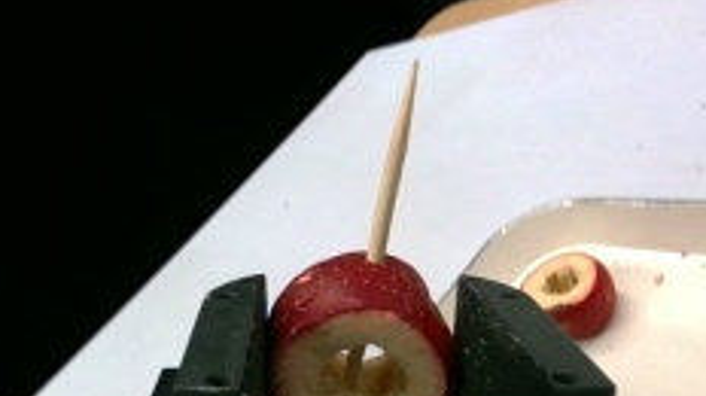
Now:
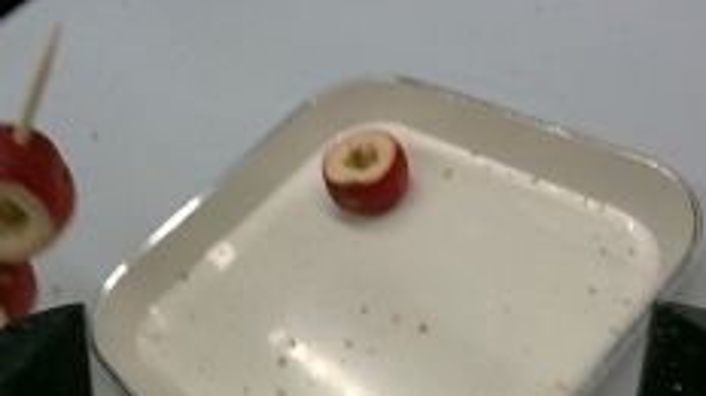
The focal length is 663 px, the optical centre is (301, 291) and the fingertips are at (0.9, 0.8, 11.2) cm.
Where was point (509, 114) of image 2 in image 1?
out of view
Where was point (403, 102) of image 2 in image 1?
[588, 221]
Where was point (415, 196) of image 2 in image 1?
[628, 308]
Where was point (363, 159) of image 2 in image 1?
[561, 283]
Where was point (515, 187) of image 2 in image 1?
out of view
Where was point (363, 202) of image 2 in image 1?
[573, 324]
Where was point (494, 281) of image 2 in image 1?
out of view
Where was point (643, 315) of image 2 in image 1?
out of view
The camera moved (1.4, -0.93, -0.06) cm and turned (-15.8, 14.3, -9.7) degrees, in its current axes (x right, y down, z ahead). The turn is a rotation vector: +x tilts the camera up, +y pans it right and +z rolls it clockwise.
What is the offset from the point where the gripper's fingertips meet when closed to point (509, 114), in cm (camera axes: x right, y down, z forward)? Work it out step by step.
Same point in image 1: out of view, so can't triangulate
Estimated depth ≈ 21.7 cm
Right of the camera = (x − centre x) × depth ÷ focal length = (509 − 301) × 21.7 ÷ 663 = 6.8 cm
Down from the camera = (y − centre y) × depth ÷ focal length = (114 − 291) × 21.7 ÷ 663 = -5.8 cm
Offset = (right, down, depth) − fingertips = (6.8, -5.8, 21.7) − (0.9, 0.8, 11.2) = (5.9, -6.6, 10.5) cm
Between the fingers? no
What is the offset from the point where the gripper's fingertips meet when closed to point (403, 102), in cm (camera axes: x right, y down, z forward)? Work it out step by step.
Same point in image 1: (588, 221)
Lens distortion: small
Corrected for the turn = (588, 221) rotated by (15.8, -14.3, 9.7) degrees = (440, 75)
Disparity in x = 440 − 403 = 37 px
Pixels from centre = 440 − 301 = 139 px
Depth = (focal length × move right − pixels from centre × move ahead) ÷ disparity = (663 × 1.4 − 139 × (-0.06)) ÷ 37 = (928.2 − (-8.34)) ÷ 37 = 936.54 ÷ 37 = 25.3 cm
Right of the camera = (x − centre x) × depth ÷ focal length = (403 − 301) × 25.3 ÷ 663 = 3.9 cm
Down from the camera = (y − centre y) × depth ÷ focal length = (102 − 291) × 25.3 ÷ 663 = -7.2 cm
Offset = (right, down, depth) − fingertips = (3.9, -7.2, 25.3) − (0.9, 0.8, 11.2) = (3.0, -8.0, 14.1) cm
Between the fingers? no
